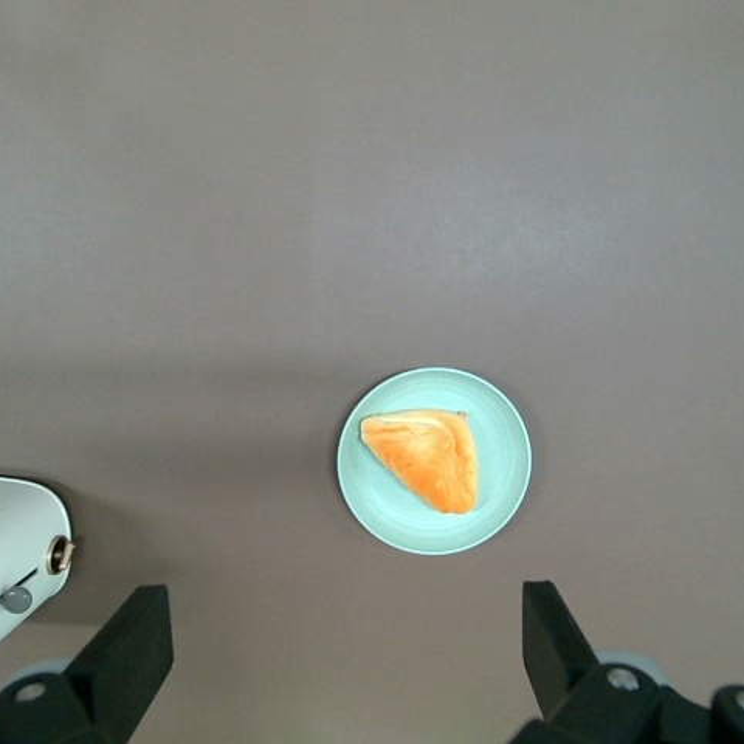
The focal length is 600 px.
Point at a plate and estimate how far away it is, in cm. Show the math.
Location: (388, 510)
Endpoints: (367, 528), (502, 393)
Span in pixels = sqrt((502 - 367)^2 + (528 - 393)^2) = 191 px
True span: about 19.9 cm
Distance from the camera = focal length * true span / span in pixels = 600 * 19.9 / 191 = 62.5 cm
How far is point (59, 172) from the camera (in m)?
0.593
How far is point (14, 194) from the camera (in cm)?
59.5
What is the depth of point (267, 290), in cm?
61.1
